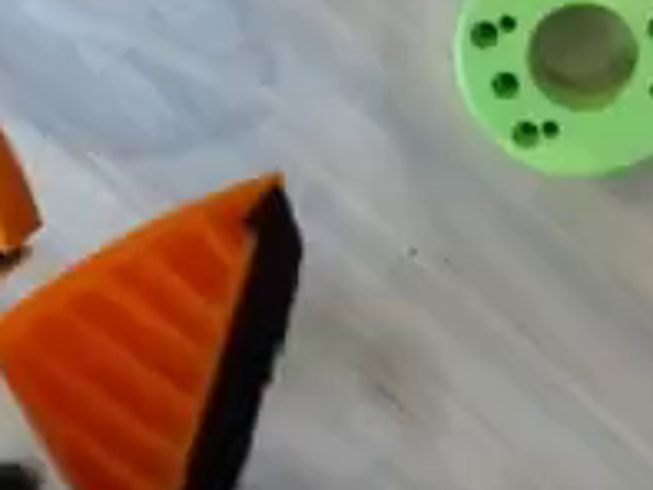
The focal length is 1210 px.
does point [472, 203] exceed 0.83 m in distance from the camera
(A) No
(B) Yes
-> (A)
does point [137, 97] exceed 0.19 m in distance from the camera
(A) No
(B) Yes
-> (B)
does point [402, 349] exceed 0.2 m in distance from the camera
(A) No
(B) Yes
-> (B)
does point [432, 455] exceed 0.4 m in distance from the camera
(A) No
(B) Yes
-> (B)
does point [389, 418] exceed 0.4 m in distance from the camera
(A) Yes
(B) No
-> (A)
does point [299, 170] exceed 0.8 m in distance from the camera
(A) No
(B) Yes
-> (A)
